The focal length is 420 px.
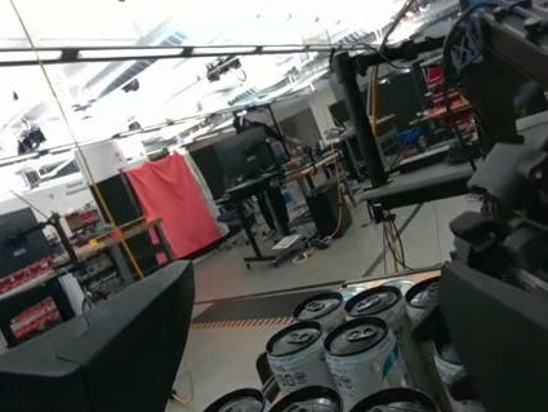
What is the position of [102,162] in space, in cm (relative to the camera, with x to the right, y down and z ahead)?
(-205.1, -52.5, 501.3)

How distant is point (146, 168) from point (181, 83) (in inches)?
44.83

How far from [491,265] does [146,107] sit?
208.48 inches

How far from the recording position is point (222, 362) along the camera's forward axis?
9.348 ft

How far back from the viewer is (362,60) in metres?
1.15

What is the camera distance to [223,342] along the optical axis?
10.305 feet

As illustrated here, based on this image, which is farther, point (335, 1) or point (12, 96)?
point (335, 1)

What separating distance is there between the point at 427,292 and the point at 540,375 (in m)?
0.30

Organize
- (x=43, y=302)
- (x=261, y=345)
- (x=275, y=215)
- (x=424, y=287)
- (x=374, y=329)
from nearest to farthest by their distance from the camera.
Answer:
(x=374, y=329), (x=424, y=287), (x=261, y=345), (x=43, y=302), (x=275, y=215)

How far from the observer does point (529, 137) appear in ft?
3.34

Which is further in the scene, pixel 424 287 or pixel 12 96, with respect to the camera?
pixel 12 96

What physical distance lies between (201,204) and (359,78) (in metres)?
4.52

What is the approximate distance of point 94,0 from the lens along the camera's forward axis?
351.3 cm

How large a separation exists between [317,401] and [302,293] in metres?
3.23

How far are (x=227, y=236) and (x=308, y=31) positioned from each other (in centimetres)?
282.4

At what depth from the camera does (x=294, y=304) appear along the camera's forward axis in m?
3.32

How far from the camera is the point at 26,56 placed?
2.67m

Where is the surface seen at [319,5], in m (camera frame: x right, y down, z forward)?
(0.546, -2.417, 5.027)

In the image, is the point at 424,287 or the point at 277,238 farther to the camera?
the point at 277,238

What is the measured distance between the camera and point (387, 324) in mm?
350

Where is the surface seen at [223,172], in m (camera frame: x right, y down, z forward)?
(-0.540, -0.361, 4.513)

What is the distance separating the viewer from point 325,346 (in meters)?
0.33

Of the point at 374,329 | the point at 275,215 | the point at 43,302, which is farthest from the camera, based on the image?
the point at 275,215
